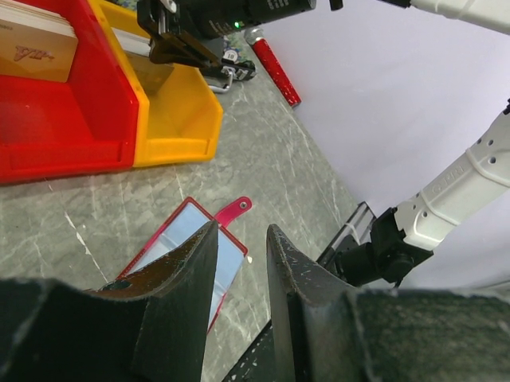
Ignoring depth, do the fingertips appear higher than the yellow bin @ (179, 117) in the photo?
No

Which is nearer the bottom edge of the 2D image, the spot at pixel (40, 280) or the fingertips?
The spot at pixel (40, 280)

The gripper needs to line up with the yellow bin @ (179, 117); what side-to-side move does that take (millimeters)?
Left 98 millimeters

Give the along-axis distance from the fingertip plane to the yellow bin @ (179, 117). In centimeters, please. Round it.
27 centimeters

